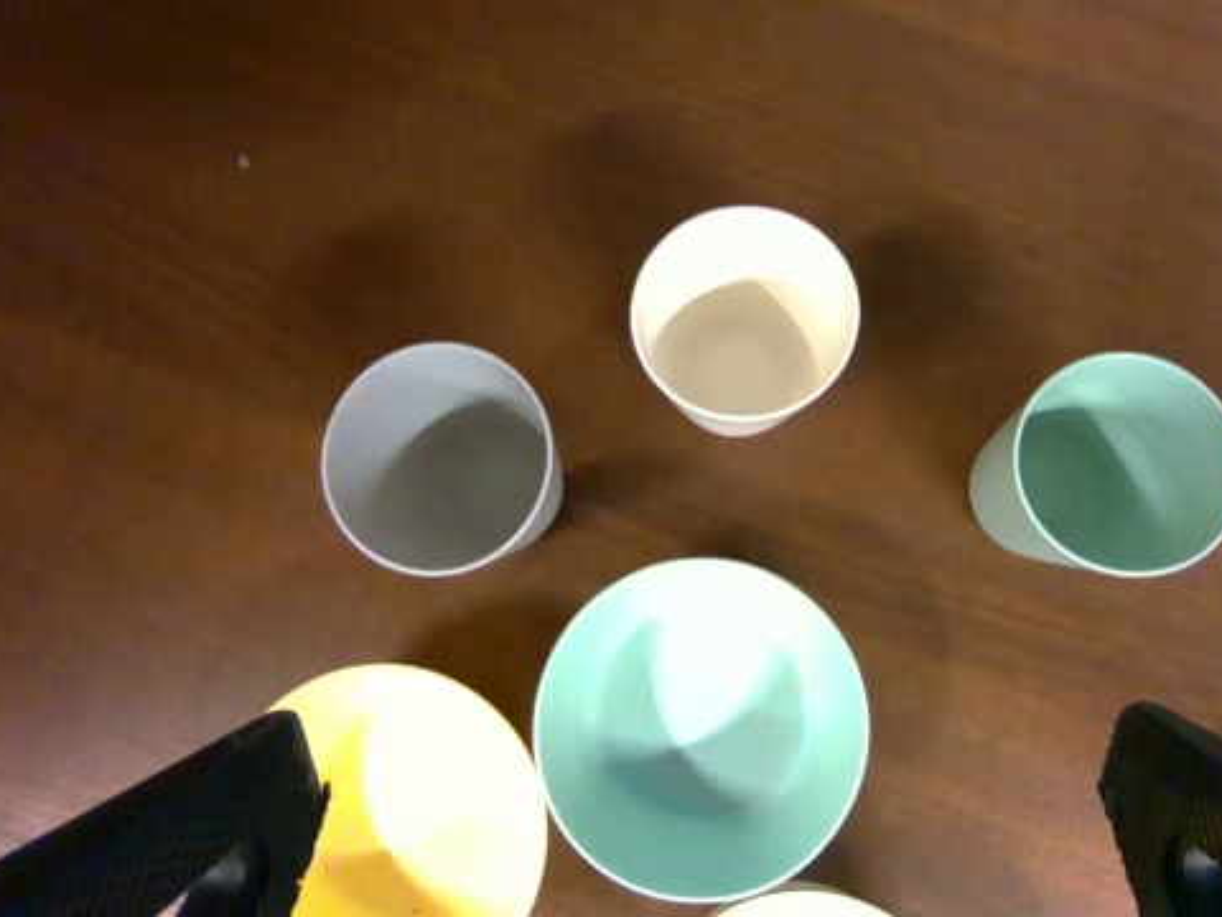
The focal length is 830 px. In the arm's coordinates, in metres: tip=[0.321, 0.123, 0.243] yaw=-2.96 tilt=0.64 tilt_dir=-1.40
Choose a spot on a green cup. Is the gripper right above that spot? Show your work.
Green cup: at (703, 714)
Spot straight below the gripper: (714, 652)
Gap right in the image ≈ -0.004 m
Gap up in the image ≈ -0.025 m
Image right, in the arm's axes = (cos(yaw), sin(yaw)) = (cos(-2.96), sin(-2.96)) = (-0.984, -0.181)
Image up, in the arm's axes = (-sin(yaw), cos(yaw)) = (0.181, -0.984)
Move = gap right * image right + gap up * image up = -0.004 * (-0.984, -0.181) + (-0.025) * (0.181, -0.984) = (-0.001, 0.025) m
Target = tip + move = (0.321, 0.123) + (-0.001, 0.025) = (0.320, 0.148) m
Length of the move = sqrt((-0.001)^2 + 0.025^2) = 0.025 m
Lined up (within 0.02 m)? 0.025 >= 0.02, so no
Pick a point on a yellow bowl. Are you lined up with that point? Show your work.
Yellow bowl: at (431, 844)
Spot straight below the gripper: (714, 652)
Gap right in the image ≈ -0.113 m
Gap up in the image ≈ -0.077 m
Image right, in the arm's axes = (cos(yaw), sin(yaw)) = (cos(-2.96), sin(-2.96)) = (-0.984, -0.181)
Image up, in the arm's axes = (-sin(yaw), cos(yaw)) = (0.181, -0.984)
Move = gap right * image right + gap up * image up = -0.113 * (-0.984, -0.181) + (-0.077) * (0.181, -0.984) = (0.097, 0.096) m
Target = tip + move = (0.321, 0.123) + (0.097, 0.096) = (0.418, 0.219) m
Length of the move = sqrt(0.097^2 + 0.096^2) = 0.136 m
Lined up (within 0.02 m)? 0.136 >= 0.02, so no
